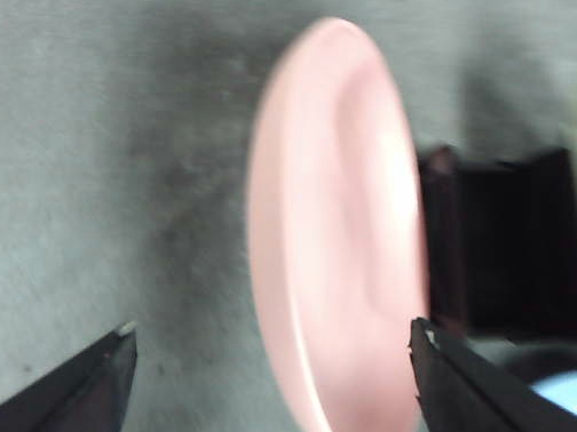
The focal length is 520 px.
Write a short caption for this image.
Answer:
A pink dish seen at a steep angle between two dark gripper fingers.
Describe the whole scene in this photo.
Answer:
A glossy light pink dish, seen at a steep angle, sits in the middle of the view above a mottled grey surface. A dark, blurry object is on its right, with a bit of light blue near the lower right corner. Two dark gripper fingers reach in from the bottom corners.
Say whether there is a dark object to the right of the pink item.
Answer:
Yes, there is.
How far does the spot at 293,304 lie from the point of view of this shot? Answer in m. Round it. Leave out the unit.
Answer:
0.17
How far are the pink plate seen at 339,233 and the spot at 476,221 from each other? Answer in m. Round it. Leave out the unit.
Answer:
0.12
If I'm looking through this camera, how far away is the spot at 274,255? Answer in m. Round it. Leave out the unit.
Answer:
0.17
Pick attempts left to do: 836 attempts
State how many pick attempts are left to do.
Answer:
836 attempts
